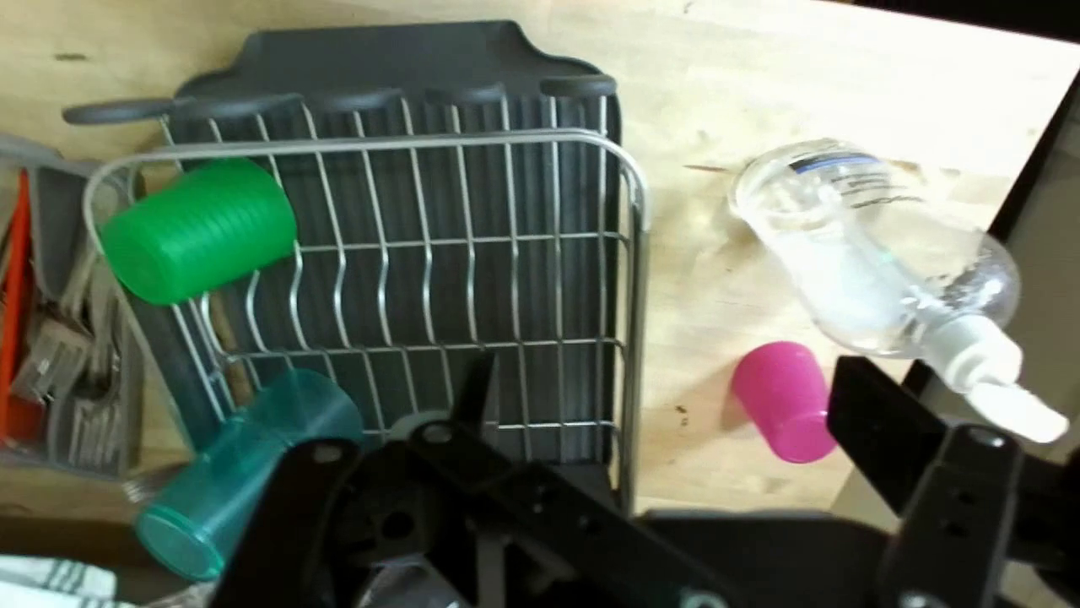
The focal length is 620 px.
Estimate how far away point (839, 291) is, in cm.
33.5
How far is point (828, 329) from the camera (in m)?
0.34
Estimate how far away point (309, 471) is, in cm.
10.2
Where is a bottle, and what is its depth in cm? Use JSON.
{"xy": [905, 277], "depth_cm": 30.6}
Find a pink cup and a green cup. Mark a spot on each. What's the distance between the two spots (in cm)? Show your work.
Pink cup: at (778, 381), depth ~ 50.9 cm
Green cup: at (212, 226), depth ~ 35.6 cm
Offset across the image ~ 39.9 cm
Depth offset = 50.9 - 35.6 = 15.3 cm
Distance = sqrt(offset across the image**2 + depth offset**2) = sqrt(39.9**2 + 15.3**2) = 42.7 cm
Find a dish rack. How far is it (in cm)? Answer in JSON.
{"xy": [451, 167], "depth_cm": 41.1}
